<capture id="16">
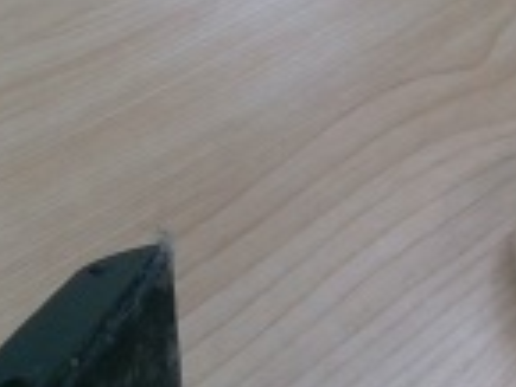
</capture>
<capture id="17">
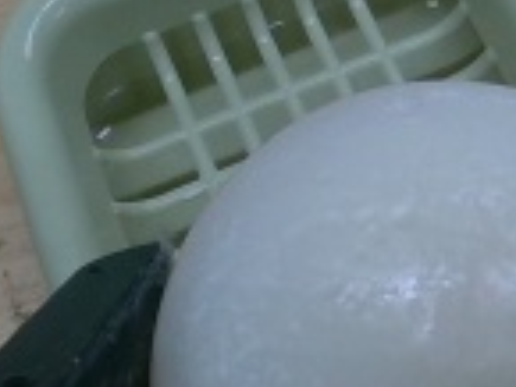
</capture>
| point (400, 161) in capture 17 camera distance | 3.0 in |
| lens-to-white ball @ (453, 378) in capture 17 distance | 2.6 in |
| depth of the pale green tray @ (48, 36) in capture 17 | 4.9 in |
